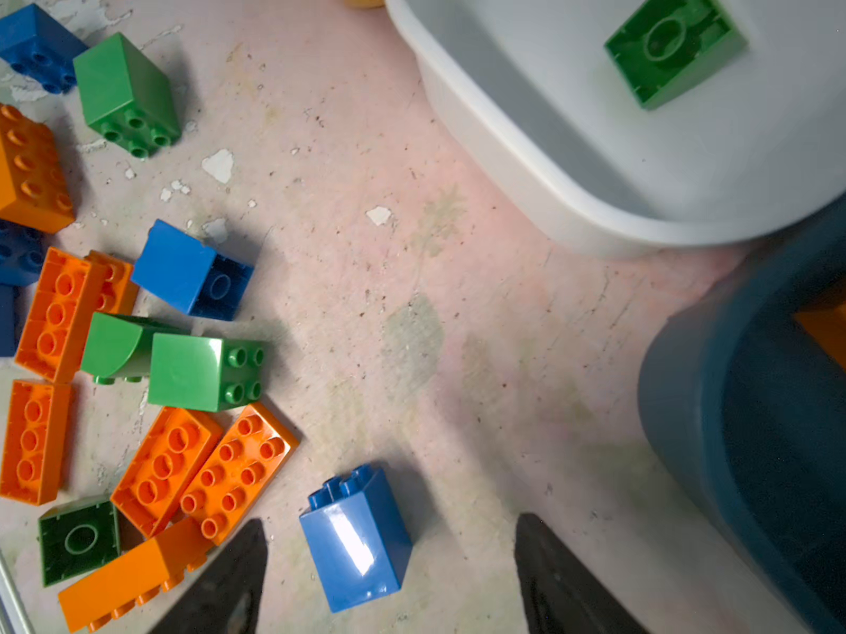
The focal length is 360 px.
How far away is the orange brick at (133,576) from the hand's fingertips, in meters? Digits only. 0.149
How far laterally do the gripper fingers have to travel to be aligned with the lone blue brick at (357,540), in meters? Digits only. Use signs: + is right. -0.011
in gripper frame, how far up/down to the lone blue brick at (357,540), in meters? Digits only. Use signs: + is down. 0.051
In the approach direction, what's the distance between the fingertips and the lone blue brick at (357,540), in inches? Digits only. 1.3
